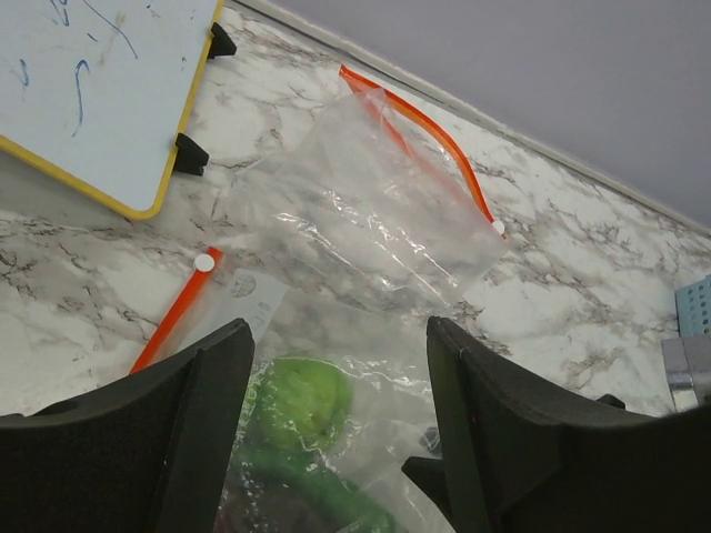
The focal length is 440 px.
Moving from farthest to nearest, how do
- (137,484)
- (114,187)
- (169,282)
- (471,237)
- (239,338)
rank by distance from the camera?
(471,237)
(169,282)
(114,187)
(239,338)
(137,484)

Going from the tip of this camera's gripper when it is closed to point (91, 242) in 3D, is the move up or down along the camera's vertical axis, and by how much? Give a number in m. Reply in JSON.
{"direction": "up", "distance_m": 0.041}

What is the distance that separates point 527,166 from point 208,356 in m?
0.618

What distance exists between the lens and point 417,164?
0.524 m

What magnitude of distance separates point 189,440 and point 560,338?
509 millimetres

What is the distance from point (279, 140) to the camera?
1.464 ft

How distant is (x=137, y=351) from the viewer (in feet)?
1.027

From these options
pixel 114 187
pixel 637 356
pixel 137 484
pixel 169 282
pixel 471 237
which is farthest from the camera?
pixel 637 356

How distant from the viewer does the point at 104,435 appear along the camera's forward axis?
62 mm

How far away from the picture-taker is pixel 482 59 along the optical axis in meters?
0.563

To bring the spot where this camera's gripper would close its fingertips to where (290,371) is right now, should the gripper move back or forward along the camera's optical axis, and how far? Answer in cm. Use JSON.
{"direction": "forward", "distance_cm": 16.2}

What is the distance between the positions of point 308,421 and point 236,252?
16.0 cm

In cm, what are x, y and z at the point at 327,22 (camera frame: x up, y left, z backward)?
(31.4, 4.1, -54.4)

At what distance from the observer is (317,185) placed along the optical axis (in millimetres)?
445

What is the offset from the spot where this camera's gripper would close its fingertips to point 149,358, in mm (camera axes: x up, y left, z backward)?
(-44, 145, -164)

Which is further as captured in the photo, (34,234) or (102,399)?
(34,234)

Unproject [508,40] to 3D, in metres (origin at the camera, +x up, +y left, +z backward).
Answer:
(0.288, -0.185, -0.536)

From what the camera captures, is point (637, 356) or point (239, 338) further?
point (637, 356)

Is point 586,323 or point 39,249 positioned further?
point 586,323

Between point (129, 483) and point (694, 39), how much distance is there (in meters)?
0.692

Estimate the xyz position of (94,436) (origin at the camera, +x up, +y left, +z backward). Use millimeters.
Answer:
(-23, 36, -59)

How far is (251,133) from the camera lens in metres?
0.434

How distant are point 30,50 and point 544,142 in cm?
64.1

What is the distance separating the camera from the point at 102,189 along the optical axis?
29.8 cm

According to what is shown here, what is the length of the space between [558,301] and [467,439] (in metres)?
0.497

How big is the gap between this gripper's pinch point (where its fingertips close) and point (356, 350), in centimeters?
24.8

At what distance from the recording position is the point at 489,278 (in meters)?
0.503
